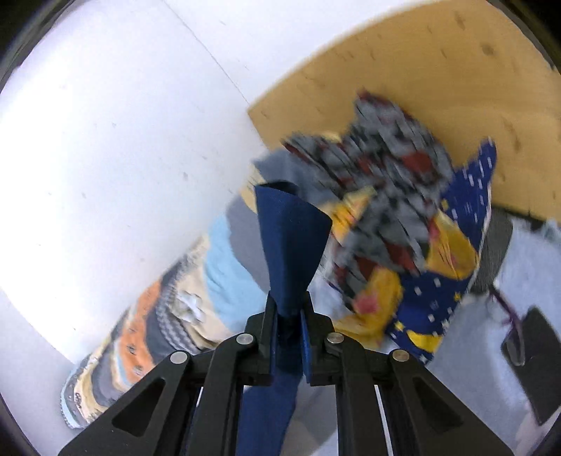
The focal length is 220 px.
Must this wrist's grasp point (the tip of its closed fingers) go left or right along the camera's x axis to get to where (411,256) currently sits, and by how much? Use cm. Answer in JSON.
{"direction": "right", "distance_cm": 16.0}

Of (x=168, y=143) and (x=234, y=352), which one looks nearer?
(x=234, y=352)

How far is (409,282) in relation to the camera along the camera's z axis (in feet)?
0.786

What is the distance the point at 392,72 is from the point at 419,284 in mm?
383

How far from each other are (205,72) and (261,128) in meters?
0.408

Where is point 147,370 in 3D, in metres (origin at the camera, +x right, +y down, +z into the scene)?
(-0.374, 0.355, 0.419)

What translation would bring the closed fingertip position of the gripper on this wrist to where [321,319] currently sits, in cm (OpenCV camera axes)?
(1.5, -0.1, -3.7)

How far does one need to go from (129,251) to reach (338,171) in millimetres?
933

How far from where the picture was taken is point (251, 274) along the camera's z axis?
416 mm

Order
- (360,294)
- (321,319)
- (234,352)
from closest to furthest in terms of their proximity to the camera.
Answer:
(234,352)
(321,319)
(360,294)

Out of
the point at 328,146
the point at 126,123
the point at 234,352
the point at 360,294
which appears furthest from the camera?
the point at 126,123

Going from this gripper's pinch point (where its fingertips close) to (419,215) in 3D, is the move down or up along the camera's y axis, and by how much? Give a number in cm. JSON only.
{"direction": "up", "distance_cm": 6.9}

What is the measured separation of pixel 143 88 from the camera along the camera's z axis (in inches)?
24.30

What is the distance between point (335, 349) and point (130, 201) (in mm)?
988

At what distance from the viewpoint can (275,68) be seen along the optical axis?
0.560m

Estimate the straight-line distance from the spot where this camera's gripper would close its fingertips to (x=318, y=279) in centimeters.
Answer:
32.8

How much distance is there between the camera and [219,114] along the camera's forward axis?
2.694ft

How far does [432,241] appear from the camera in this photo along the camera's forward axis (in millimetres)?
226

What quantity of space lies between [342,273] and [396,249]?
4.32 inches

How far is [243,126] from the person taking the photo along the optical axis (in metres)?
0.888

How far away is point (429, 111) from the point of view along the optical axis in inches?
10.83

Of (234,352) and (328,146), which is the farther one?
(328,146)

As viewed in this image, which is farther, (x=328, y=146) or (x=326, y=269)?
(x=326, y=269)

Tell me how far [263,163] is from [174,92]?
0.722m

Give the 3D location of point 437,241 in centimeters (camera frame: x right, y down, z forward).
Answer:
(19.2, 0.1, 22.3)

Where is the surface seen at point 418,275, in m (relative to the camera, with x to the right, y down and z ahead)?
(0.168, 0.045, 0.231)

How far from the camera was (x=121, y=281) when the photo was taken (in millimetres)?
804
